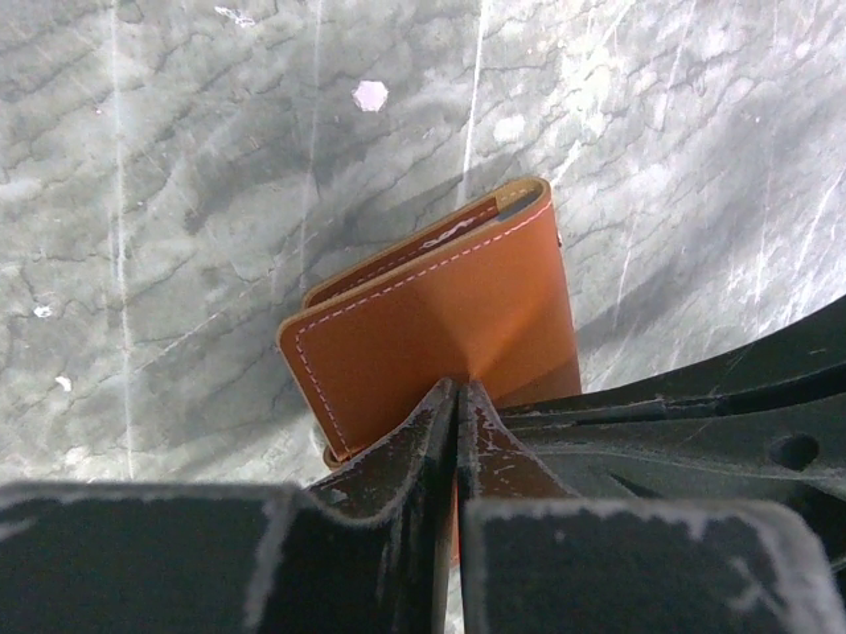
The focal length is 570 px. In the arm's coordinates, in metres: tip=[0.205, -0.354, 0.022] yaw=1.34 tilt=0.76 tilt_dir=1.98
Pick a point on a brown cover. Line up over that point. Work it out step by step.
Brown cover: at (448, 307)
Going straight down, the gripper lands at: (421, 359)
Error right in the image ≈ -0.001 m
Error up in the image ≈ 0.023 m
Image right, in the arm's axes = (cos(yaw), sin(yaw)) = (cos(1.34), sin(1.34)) = (0.229, 0.973)
Image up, in the arm's axes = (-sin(yaw), cos(yaw)) = (-0.973, 0.229)
Move = error right · image right + error up · image up = -0.001 · (0.229, 0.973) + 0.023 · (-0.973, 0.229) = (-0.023, 0.004) m
New position = tip + move = (0.205, -0.354) + (-0.023, 0.004) = (0.182, -0.350) m
Length of the move = √((-0.023)² + 0.004²) = 0.023 m
Lined up already (within 0.02 m)? 0.023 ≥ 0.02, so no
